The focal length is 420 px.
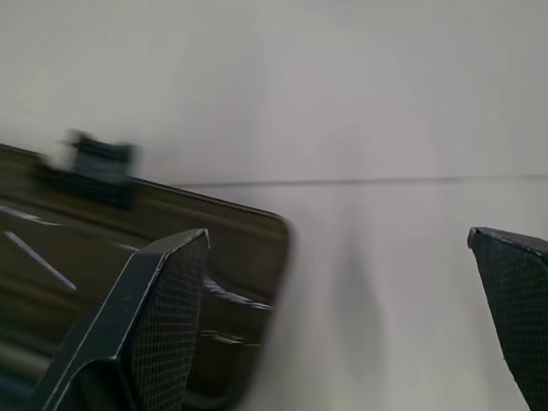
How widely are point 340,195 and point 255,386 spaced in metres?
0.092

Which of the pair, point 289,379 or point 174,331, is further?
point 289,379

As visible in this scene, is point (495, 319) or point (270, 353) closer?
point (495, 319)

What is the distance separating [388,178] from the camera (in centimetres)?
20.3

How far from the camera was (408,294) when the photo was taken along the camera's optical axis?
6.66 inches

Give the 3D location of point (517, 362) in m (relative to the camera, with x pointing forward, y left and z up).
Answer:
(0.078, -0.047, -0.030)

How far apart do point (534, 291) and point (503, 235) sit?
0.057 ft

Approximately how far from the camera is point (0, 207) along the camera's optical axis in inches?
7.36

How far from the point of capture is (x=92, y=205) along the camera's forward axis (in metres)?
0.188

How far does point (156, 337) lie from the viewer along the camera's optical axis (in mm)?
66

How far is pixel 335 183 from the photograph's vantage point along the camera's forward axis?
201 mm

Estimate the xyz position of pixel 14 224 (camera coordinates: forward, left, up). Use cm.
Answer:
(18.3, 11.3, -0.8)

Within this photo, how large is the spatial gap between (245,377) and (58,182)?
0.122m

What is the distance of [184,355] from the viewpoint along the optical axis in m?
0.079

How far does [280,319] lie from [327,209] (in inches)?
2.19

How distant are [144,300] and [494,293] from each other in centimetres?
7.2

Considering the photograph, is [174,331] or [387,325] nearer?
[174,331]

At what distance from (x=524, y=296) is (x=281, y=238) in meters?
0.115

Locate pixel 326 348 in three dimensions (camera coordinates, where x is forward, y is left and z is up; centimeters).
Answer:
(15.9, -2.0, -5.5)

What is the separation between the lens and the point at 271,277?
0.569 feet

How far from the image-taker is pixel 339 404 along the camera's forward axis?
0.148 meters
